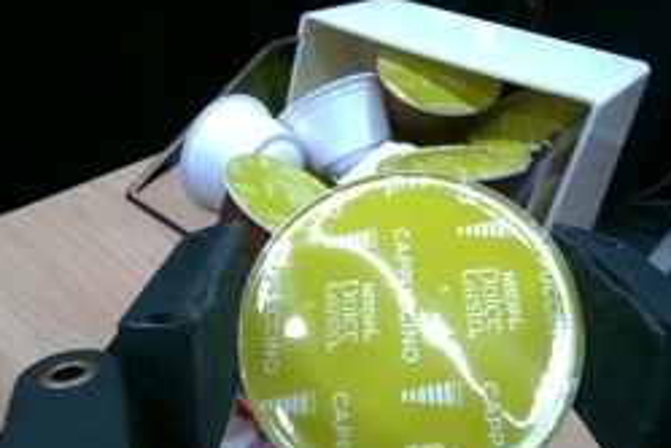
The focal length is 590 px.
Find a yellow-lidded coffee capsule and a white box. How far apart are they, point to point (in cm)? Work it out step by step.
Yellow-lidded coffee capsule: at (413, 346), depth: about 7.6 cm
White box: at (591, 76), depth: about 21.6 cm
Offset in the image plane: about 11.2 cm
Depth offset = 21.6 - 7.6 = 14.0 cm
Total distance = sqrt(offset in the image plane^2 + depth offset^2) = sqrt(11.2^2 + 14.0^2) = 17.9 cm
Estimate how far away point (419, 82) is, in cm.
23.8
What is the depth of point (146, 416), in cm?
7.2
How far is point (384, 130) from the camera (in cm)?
24.5
